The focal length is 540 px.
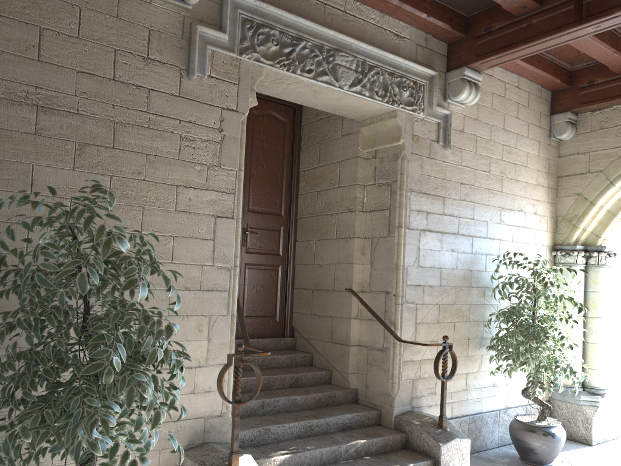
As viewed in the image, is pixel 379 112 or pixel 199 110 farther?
pixel 379 112

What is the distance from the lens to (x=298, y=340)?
15.1 feet

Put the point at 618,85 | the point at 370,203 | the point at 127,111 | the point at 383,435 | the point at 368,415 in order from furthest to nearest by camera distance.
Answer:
the point at 618,85
the point at 370,203
the point at 368,415
the point at 383,435
the point at 127,111

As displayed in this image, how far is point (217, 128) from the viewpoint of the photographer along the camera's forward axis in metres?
2.95

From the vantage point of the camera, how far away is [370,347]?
397 cm

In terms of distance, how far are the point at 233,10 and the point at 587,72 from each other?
3.36m

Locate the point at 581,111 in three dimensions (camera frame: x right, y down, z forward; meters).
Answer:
(2.44, -1.32, 4.82)

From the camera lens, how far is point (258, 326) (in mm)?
4478

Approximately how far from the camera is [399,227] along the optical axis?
3.82 m

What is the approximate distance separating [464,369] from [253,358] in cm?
165

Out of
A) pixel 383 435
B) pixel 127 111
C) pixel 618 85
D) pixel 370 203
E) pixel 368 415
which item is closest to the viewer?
pixel 127 111

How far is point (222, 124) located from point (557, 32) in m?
2.19

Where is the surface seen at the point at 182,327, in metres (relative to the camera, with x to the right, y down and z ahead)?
(-0.67, 0.36, 2.82)

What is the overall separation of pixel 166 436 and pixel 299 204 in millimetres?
2444

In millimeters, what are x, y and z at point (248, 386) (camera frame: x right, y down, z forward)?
(-433, 901, 3778)

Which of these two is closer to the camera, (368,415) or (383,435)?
(383,435)

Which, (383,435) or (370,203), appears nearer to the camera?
(383,435)

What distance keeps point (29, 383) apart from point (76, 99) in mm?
1395

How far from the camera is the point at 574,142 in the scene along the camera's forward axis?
4928mm

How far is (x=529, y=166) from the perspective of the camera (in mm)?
4760

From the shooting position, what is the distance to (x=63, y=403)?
1.74m

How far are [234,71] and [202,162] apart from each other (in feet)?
1.85

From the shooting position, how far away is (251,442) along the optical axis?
10.5 ft
